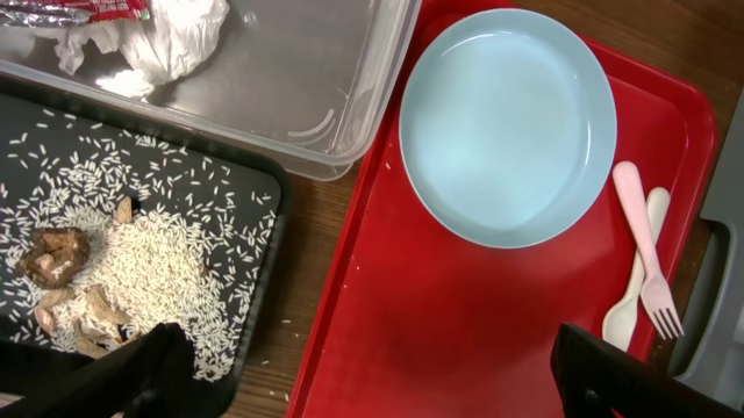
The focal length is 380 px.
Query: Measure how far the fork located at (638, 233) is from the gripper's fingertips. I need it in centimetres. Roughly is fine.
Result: 33 centimeters
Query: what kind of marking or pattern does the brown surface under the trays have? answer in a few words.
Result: a wood grain pattern
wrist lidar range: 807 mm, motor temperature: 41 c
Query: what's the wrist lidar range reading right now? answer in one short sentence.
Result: the wrist lidar range reads 807 mm.
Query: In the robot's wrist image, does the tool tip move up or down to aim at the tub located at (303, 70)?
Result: up
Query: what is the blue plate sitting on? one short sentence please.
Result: the blue plate is on the red tray.
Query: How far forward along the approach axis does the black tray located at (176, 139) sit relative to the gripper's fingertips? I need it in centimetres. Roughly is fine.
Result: 19 centimeters
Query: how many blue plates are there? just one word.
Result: one
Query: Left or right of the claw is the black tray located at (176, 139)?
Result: left
